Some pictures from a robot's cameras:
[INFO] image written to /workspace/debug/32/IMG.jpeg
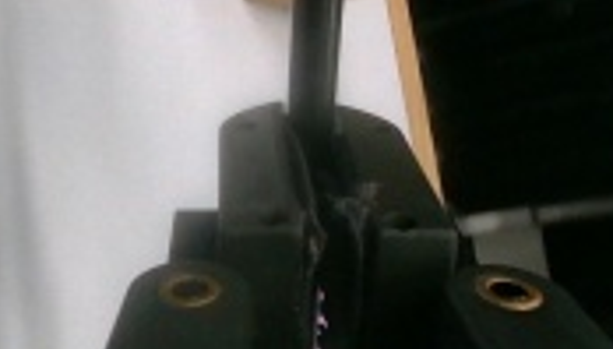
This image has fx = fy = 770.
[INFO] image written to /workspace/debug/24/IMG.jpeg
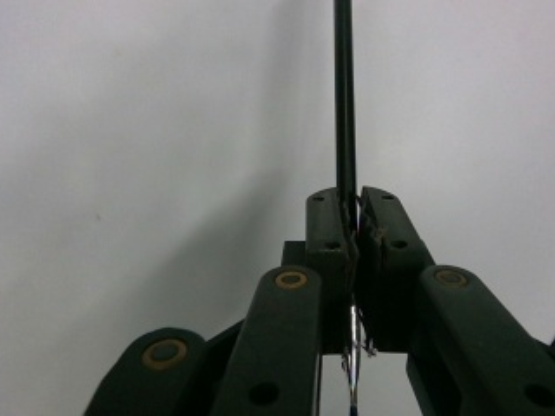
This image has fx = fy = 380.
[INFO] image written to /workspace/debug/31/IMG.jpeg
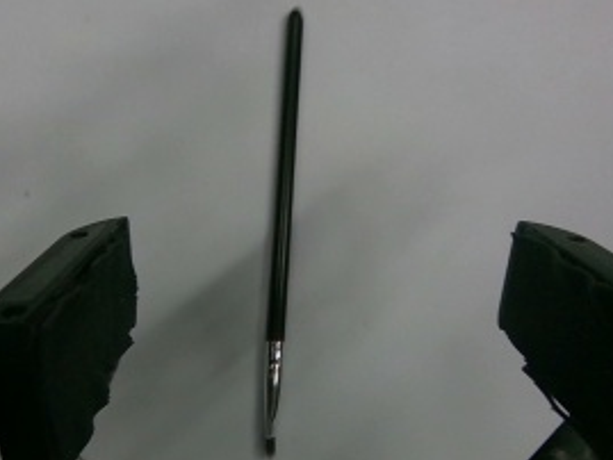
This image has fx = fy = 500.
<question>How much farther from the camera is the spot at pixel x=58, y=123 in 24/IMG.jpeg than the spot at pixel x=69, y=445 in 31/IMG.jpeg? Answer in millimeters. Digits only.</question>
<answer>80</answer>
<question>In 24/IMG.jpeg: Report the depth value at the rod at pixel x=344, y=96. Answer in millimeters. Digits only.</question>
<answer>104</answer>
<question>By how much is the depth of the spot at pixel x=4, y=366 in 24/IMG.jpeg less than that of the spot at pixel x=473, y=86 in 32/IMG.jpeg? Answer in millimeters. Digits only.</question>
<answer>2126</answer>
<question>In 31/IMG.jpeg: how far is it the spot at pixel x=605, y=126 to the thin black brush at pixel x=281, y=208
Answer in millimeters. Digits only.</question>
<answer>135</answer>
